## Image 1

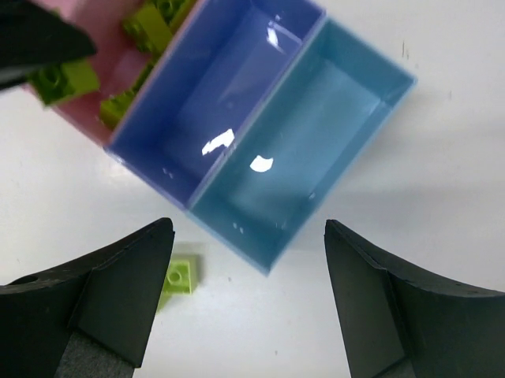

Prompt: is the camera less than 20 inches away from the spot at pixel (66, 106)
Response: Yes.

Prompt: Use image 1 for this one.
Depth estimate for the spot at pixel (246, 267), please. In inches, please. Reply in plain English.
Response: 11.6 inches, roughly.

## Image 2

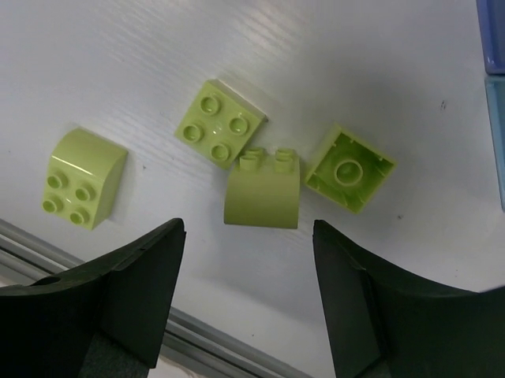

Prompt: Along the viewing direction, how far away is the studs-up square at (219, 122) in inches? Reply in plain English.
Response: The studs-up square at (219, 122) sits about 5.7 inches away.

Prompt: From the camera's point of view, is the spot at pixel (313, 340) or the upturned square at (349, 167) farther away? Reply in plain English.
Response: I think the spot at pixel (313, 340).

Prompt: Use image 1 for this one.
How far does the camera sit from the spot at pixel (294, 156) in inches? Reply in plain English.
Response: 11.0 inches from the camera.

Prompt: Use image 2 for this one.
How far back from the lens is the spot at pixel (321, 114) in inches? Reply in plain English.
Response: It's 6.2 inches away.

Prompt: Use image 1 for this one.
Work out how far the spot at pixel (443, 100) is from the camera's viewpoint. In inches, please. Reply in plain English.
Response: About 10.4 inches from the camera.

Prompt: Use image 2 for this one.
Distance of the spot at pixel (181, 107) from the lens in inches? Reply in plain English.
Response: Close to 6.4 inches.

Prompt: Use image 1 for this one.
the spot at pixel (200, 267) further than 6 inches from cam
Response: Yes.

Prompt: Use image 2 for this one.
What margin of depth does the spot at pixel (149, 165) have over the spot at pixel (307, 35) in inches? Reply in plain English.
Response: The spot at pixel (149, 165) is farther by 1.3 inches.

